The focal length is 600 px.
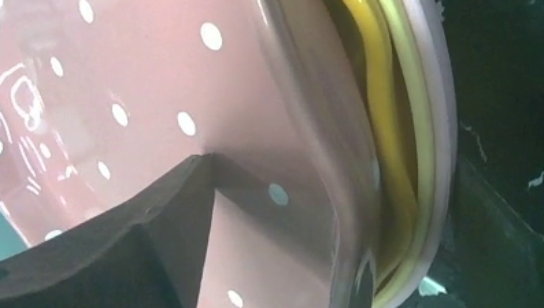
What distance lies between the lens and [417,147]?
12.0 cm

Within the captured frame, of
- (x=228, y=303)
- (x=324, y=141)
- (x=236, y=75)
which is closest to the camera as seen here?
(x=324, y=141)

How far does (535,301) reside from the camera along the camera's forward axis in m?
0.087

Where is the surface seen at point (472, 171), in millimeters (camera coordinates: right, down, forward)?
(43, 4, 126)

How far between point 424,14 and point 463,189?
0.141 ft

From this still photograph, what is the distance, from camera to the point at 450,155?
0.120 metres

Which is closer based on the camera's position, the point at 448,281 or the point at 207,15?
the point at 207,15

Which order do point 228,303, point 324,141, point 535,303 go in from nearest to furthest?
point 535,303 → point 324,141 → point 228,303

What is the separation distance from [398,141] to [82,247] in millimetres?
61

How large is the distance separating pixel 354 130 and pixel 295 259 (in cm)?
4.6

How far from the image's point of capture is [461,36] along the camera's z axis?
146 millimetres

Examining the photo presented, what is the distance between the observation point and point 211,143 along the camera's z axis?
0.489ft

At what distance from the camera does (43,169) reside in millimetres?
238

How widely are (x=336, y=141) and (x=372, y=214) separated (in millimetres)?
18

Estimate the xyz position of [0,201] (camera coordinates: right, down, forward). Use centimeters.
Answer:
(-10.4, 1.8, 24.6)

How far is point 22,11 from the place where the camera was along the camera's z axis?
0.189m

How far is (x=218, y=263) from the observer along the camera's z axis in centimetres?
17.4

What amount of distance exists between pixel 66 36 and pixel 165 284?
95 mm

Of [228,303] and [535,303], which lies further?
[228,303]

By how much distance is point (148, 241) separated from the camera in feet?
0.336

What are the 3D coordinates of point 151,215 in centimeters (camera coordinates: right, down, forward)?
(-2.0, 1.0, 10.6)
